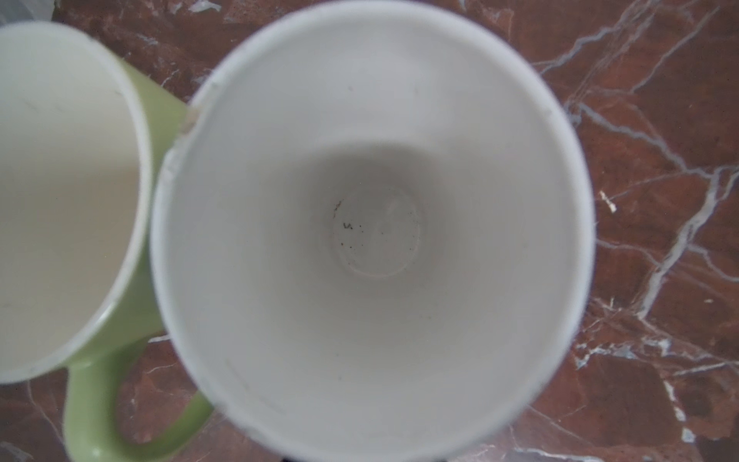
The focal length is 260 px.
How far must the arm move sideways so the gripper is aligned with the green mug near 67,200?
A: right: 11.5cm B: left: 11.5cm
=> B
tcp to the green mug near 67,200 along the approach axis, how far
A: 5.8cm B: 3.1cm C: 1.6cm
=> B
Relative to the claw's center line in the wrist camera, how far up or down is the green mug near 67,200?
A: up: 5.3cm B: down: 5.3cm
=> A
